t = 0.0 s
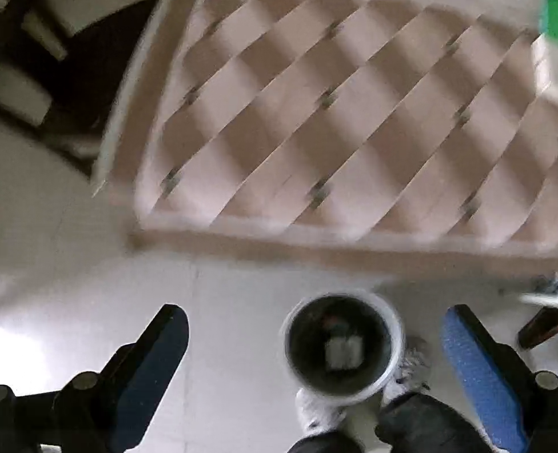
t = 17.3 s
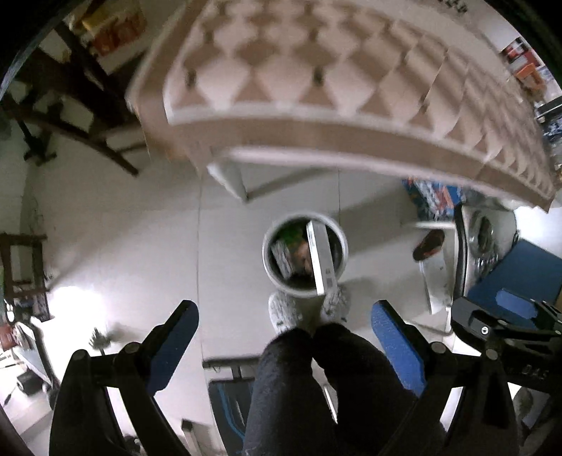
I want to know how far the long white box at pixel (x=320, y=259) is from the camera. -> About 60.2 centimeters from the camera.
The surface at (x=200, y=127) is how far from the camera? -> It's 18.9 centimeters away.
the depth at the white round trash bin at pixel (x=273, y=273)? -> I'd estimate 62.3 centimeters.
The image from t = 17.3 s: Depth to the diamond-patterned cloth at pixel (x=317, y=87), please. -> Approximately 16.3 centimeters.
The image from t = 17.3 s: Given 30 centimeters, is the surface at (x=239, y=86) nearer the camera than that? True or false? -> true
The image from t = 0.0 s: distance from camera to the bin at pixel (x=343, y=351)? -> The depth is 78.4 centimeters.
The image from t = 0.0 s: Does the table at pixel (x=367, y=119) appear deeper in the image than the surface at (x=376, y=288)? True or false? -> false
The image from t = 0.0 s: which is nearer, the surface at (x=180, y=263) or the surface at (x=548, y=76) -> That's the surface at (x=548, y=76).
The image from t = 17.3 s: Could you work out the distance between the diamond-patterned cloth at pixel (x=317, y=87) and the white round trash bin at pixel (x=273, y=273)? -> About 53.0 centimeters.
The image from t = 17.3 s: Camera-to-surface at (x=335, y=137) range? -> Approximately 20.2 centimeters.
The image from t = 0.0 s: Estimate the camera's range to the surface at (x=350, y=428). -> The surface at (x=350, y=428) sits about 85.2 centimeters away.
